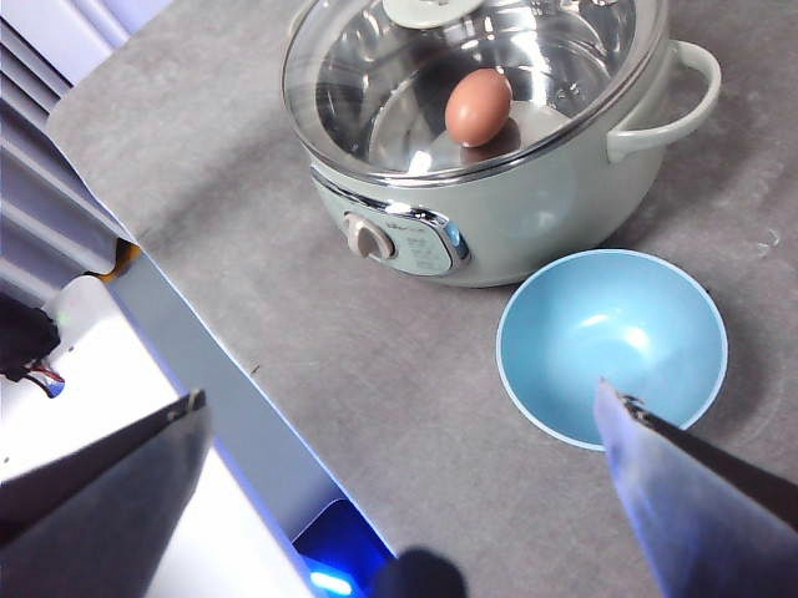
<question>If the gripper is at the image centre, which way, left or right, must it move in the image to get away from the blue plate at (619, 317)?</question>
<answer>left</answer>
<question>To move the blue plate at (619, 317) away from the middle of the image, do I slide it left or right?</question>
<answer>right</answer>
